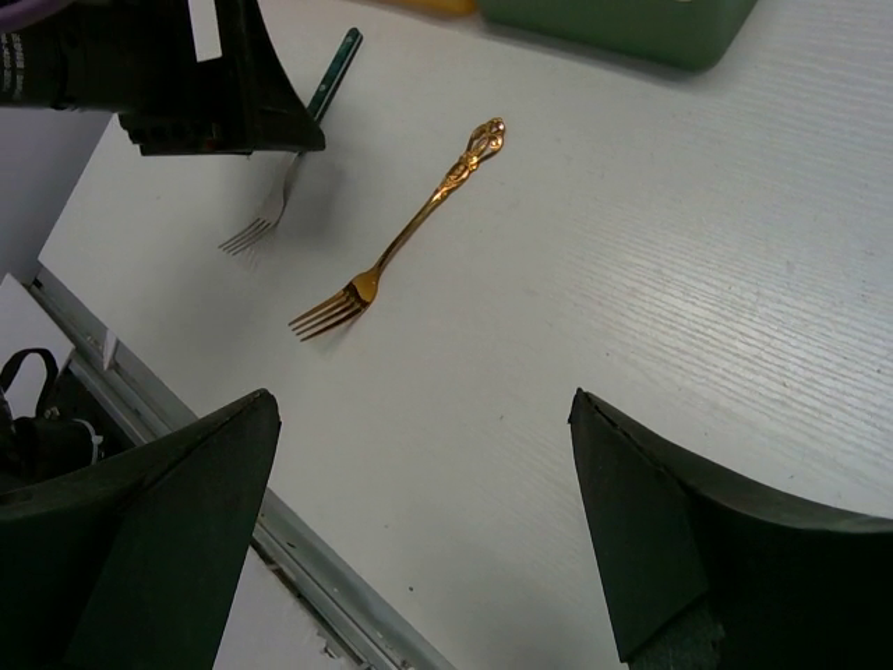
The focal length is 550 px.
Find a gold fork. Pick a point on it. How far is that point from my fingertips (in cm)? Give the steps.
Where the fingertips would meet: pixel (423, 404), depth ≈ 14.9 cm
Gold fork: pixel (352, 300), depth ≈ 39.2 cm
Ahead = object depth - fingertip depth = 39.2 - 14.9 = 24.3 cm
Right of the fingertips ≈ -6.1 cm
Down from the fingertips ≈ -4.7 cm
Total distance = √(ahead² + right² + down²) = √(24.3² + (-6.1)² + (-4.7)²) = 25.5 cm
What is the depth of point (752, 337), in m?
0.28
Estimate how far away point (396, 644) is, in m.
0.33
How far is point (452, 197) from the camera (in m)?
0.38
